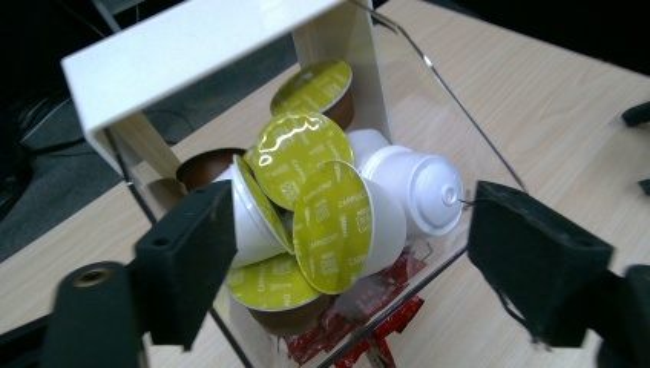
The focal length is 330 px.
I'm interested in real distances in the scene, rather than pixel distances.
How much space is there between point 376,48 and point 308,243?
105 millimetres

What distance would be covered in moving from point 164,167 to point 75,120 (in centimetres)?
173.7

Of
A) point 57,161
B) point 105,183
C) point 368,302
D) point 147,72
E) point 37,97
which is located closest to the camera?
point 147,72

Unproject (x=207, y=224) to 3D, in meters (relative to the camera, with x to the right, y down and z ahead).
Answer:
(-0.027, 0.010, 0.078)

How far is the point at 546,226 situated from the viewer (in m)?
0.071

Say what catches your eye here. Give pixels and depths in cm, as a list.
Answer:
- white capsule (417, 187): 14.6 cm

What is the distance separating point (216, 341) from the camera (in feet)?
1.032

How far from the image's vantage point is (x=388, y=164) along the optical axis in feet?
0.527

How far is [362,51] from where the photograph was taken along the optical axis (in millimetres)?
180

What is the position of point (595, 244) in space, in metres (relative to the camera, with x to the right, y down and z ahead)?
(0.053, 0.012, 0.064)

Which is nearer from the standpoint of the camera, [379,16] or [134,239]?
[379,16]

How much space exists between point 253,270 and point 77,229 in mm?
384

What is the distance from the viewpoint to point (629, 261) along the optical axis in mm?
300

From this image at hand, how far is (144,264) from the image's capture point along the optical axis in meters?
0.064

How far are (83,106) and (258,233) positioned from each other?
0.284ft

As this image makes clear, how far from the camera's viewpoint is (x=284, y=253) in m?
0.157

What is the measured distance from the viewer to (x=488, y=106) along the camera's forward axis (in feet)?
1.396

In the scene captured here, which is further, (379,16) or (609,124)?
(609,124)
